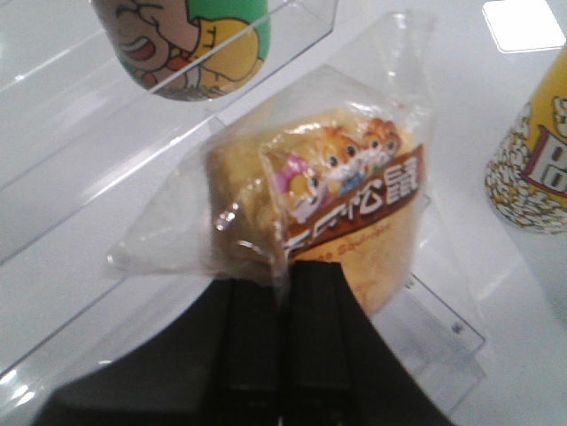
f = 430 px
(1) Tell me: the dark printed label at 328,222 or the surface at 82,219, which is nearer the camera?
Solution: The dark printed label at 328,222 is the nearer one.
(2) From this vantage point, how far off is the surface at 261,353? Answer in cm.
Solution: 7.9 centimetres from the camera.
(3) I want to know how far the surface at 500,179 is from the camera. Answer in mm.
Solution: It's about 347 millimetres away.
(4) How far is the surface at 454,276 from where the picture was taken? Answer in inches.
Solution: About 13.6 inches from the camera.
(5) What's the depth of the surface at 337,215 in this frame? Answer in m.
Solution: Its depth is about 0.124 metres.
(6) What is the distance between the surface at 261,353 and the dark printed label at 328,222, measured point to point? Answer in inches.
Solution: It comes to 2.0 inches.
